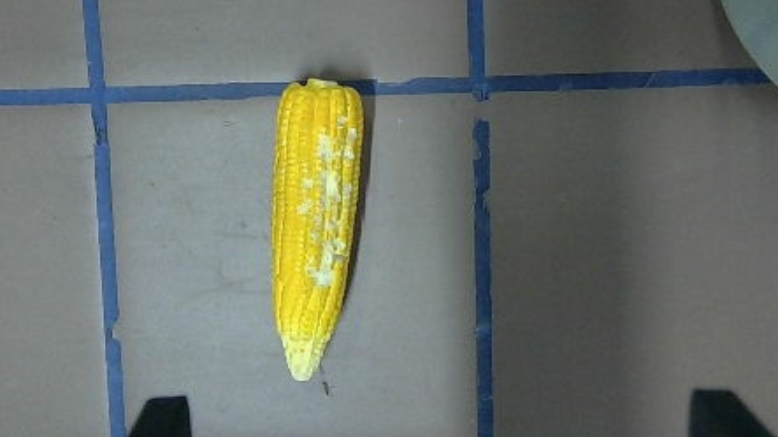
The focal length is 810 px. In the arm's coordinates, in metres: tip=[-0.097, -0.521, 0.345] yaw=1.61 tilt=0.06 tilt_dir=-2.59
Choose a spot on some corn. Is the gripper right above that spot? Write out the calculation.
Corn: at (320, 125)
Going straight down, the gripper lands at: (411, 179)
Offset right in the image ~ -0.052 m
Offset up in the image ~ 0.038 m
Image right, in the arm's axes = (cos(yaw), sin(yaw)) = (cos(1.61), sin(1.61)) = (-0.039, 0.999)
Image up, in the arm's axes = (-sin(yaw), cos(yaw)) = (-0.999, -0.039)
Move = offset right * image right + offset up * image up = -0.052 * (-0.039, 0.999) + 0.038 * (-0.999, -0.039) = (-0.036, -0.053) m
Goal = tip + move = (-0.097, -0.521) + (-0.036, -0.053) = (-0.133, -0.574) m
Length of the move = sqrt((-0.036)**2 + (-0.053)**2) = 0.064 m
Lined up (within 0.02 m)? 0.064 >= 0.02, so no
